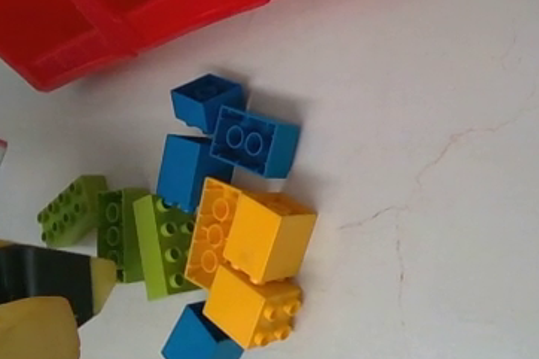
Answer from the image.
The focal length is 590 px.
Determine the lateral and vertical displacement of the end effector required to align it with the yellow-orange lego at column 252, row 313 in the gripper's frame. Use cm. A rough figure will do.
Left: 6 centimeters and down: 16 centimeters.

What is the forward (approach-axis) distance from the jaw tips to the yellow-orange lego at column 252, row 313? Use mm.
161 millimeters.

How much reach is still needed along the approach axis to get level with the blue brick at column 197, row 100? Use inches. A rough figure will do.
10 inches.

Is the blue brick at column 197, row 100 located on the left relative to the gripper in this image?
Yes.

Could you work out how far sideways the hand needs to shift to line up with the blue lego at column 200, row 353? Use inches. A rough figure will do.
Left: 4 inches.

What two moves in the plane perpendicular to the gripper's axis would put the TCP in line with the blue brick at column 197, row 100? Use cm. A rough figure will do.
Left: 10 centimeters and down: 7 centimeters.

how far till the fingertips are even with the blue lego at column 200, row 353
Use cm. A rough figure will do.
16 centimeters.

